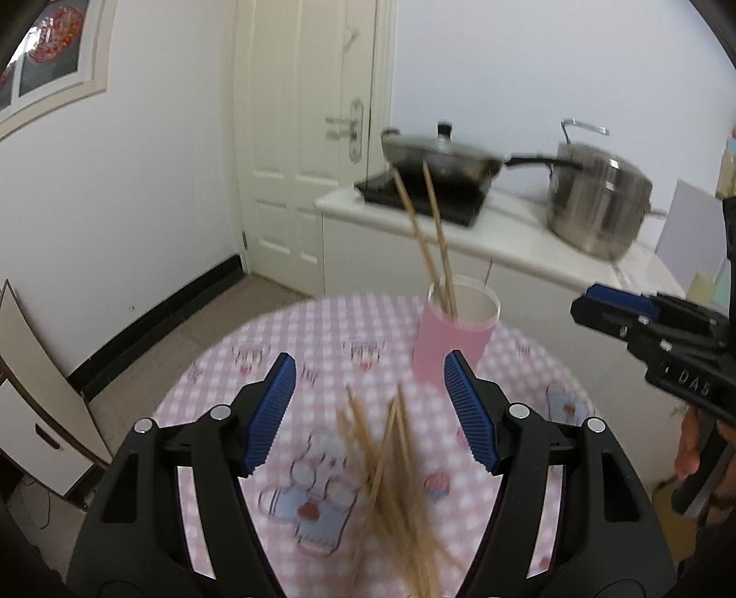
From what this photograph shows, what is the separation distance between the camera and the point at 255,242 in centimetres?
157.5

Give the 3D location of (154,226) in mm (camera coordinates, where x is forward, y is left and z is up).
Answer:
(1114, 1087, 292)

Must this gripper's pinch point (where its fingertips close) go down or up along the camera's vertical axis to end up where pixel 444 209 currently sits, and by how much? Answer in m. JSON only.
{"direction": "up", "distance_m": 0.183}

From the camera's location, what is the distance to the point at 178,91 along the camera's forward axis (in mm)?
917

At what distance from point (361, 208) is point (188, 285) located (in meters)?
1.325

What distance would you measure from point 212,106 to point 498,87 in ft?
4.505

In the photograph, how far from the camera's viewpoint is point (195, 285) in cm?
145.8

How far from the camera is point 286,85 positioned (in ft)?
3.224

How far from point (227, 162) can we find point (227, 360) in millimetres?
1422

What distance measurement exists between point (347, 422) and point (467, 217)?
0.429 metres

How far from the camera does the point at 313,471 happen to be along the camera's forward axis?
8.95 inches

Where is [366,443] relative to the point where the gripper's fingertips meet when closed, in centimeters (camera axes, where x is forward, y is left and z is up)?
(12.4, 0.3, -12.5)

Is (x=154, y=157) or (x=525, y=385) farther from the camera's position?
(x=154, y=157)

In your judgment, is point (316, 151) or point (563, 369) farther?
point (316, 151)

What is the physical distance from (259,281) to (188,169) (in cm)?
80.5

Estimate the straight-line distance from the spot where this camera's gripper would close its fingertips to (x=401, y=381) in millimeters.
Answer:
214

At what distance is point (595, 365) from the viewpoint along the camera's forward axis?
465 millimetres

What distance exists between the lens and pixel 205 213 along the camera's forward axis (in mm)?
1382

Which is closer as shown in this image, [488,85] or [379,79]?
[488,85]

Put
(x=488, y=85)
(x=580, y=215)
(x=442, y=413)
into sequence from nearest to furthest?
(x=442, y=413) < (x=580, y=215) < (x=488, y=85)

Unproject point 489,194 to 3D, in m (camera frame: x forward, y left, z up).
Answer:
(0.808, -0.375, 0.283)

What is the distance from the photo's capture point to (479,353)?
0.937ft

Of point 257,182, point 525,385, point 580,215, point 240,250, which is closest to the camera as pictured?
point 525,385

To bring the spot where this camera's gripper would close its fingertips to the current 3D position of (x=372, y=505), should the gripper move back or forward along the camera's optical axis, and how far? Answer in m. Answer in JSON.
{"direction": "forward", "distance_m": 0.071}

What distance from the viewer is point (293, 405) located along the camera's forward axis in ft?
0.948

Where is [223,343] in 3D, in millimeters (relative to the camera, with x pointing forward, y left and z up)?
(354, 204, -82)

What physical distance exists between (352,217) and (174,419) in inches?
19.37
